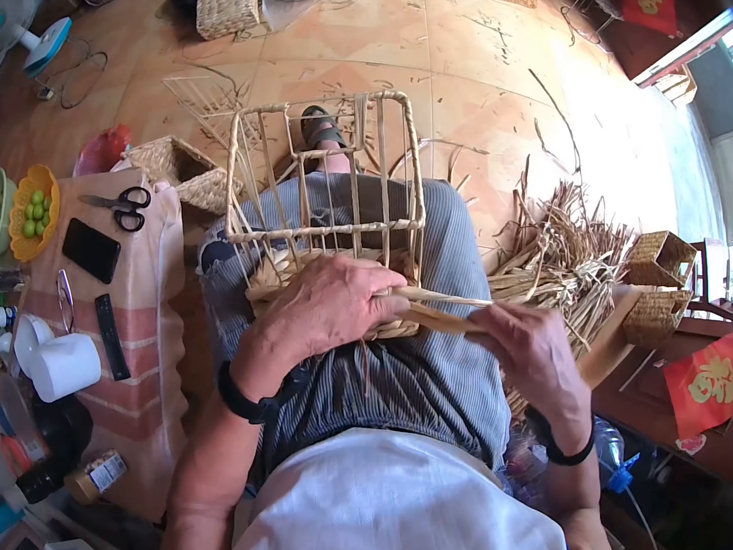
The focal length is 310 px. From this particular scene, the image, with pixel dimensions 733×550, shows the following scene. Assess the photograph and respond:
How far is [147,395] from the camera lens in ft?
1.448

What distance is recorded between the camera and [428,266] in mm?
418

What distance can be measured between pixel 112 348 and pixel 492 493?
572mm

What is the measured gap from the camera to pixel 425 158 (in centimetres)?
88.9

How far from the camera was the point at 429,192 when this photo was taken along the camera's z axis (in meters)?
0.440

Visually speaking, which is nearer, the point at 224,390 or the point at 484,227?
the point at 224,390

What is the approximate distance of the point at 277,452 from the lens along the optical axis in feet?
1.209

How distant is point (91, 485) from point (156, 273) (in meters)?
0.434

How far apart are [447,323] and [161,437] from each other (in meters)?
0.585

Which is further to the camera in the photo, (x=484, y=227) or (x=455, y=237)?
(x=484, y=227)

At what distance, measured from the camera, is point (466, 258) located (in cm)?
42.0

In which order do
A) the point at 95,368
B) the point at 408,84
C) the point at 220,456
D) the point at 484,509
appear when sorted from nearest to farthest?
1. the point at 484,509
2. the point at 220,456
3. the point at 95,368
4. the point at 408,84

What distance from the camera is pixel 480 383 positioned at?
0.408 meters

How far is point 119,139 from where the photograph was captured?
0.578 metres

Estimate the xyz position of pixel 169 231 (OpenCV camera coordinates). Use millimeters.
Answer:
(-372, -83, 501)

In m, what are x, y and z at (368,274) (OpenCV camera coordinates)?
(0.002, -0.001, 0.291)

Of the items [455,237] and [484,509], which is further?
[455,237]

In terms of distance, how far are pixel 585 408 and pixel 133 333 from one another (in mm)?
645

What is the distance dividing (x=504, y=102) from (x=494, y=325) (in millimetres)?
981

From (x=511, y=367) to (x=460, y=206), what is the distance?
24.8 centimetres

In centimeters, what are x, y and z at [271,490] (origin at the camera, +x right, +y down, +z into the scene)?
(-11.1, 27.2, 31.0)

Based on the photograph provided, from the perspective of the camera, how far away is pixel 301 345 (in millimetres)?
265

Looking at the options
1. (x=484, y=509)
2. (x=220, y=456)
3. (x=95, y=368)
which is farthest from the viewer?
(x=95, y=368)
